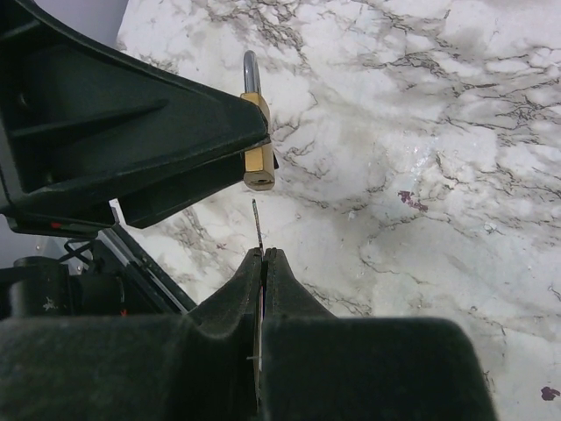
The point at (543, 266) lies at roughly 21 centimetres from the camera.
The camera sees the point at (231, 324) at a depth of 7 centimetres.
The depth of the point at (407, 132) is 27 centimetres.
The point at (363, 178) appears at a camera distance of 28 centimetres.
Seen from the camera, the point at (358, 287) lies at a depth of 28 centimetres.
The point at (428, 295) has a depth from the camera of 25 centimetres.
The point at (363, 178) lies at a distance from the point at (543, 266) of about 14 centimetres.
